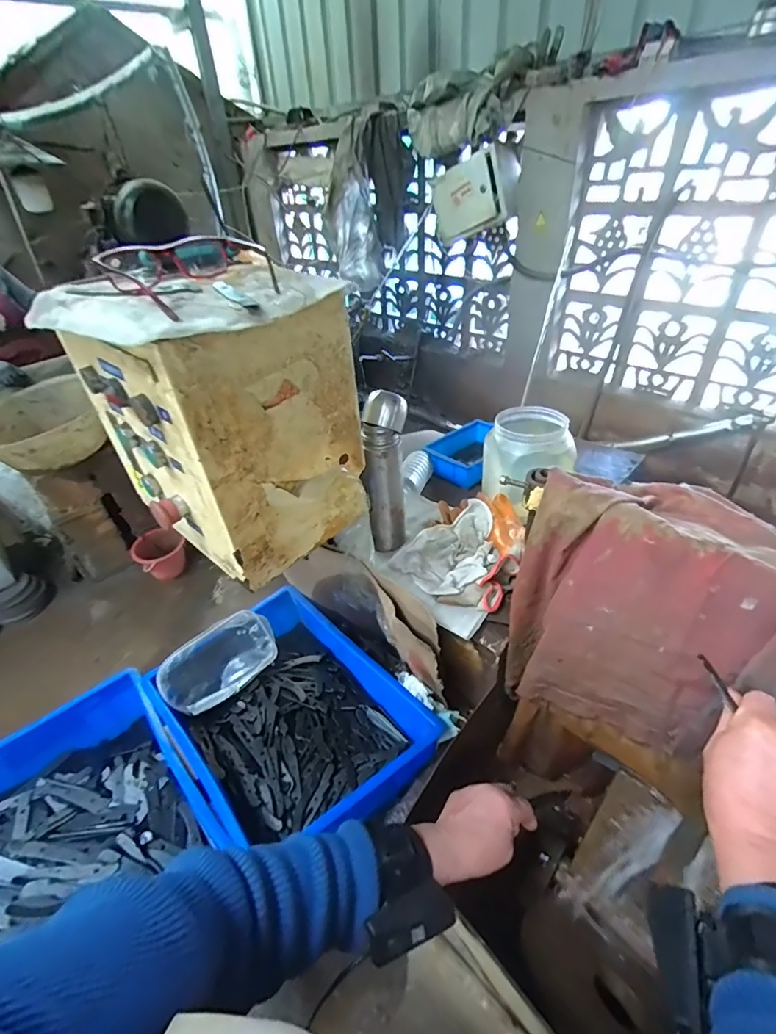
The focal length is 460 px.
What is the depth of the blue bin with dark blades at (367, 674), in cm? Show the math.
Opposite edges: (253, 608), (418, 775)
Physical size ≈ 37.7 cm
Size in the image = √((418 - 253)² + (775 - 608)²) = 235 px
Distance = focal length · physical size / size in the image = 460 · 37.7 / 235 = 73.8 cm
